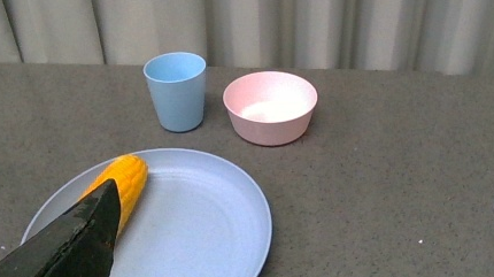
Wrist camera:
How long would the cup near x=170, y=97 be if I held it up to a ruler?
Options: 5.9 centimeters | 10.5 centimeters
10.5 centimeters

Can you tell me which is farther away, the pink bowl or the corn?
Options: the pink bowl | the corn
the pink bowl

is the cup near x=170, y=97 over 9.6 centimeters wide
Options: Yes | No
No

Checking: how far is the cup near x=170, y=97 from my camera right now?
Options: 95.2 centimeters | 55.5 centimeters | 163.3 centimeters
55.5 centimeters

